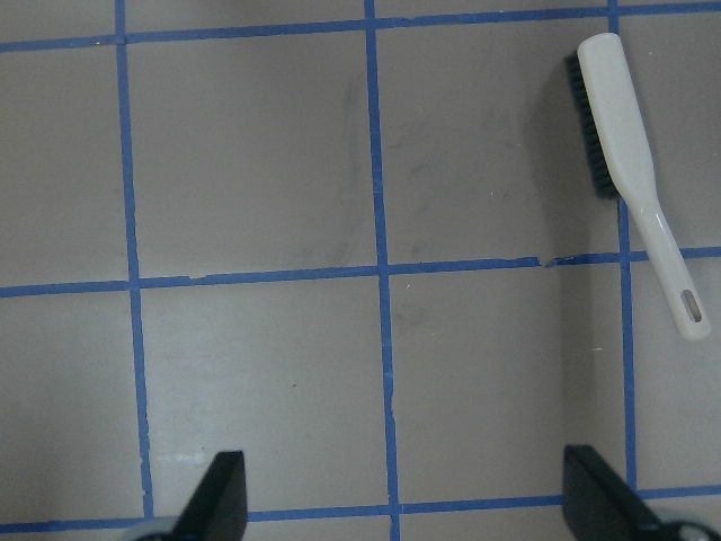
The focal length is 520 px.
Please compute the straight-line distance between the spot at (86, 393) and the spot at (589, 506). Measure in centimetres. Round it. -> 52 centimetres
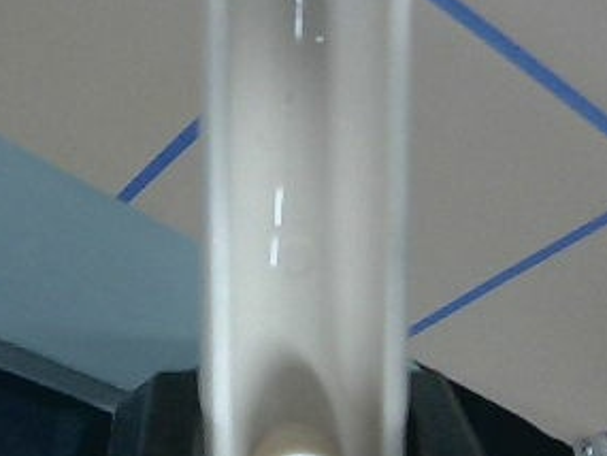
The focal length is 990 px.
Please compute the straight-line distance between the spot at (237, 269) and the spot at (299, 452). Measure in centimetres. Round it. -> 3 centimetres
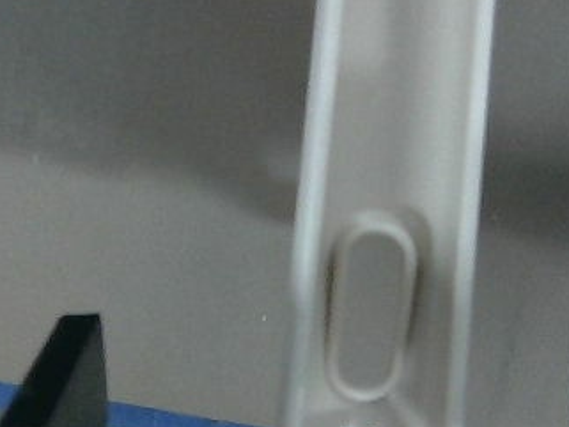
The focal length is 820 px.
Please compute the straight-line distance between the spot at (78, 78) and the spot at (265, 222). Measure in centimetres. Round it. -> 6 centimetres
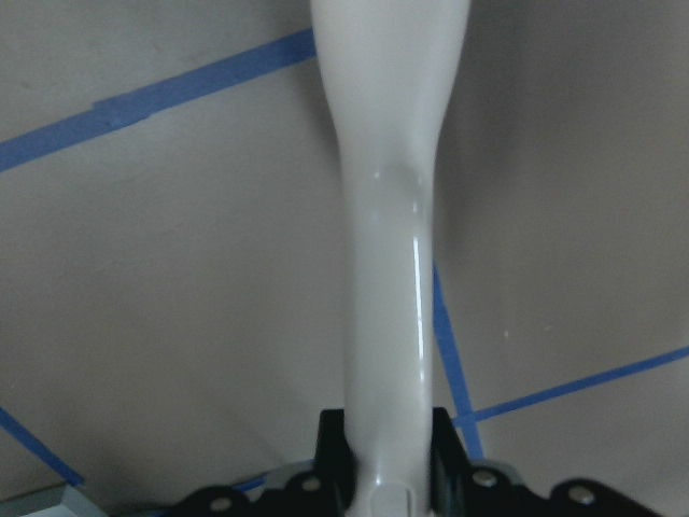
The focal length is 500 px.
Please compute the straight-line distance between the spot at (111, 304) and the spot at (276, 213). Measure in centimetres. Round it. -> 8 centimetres
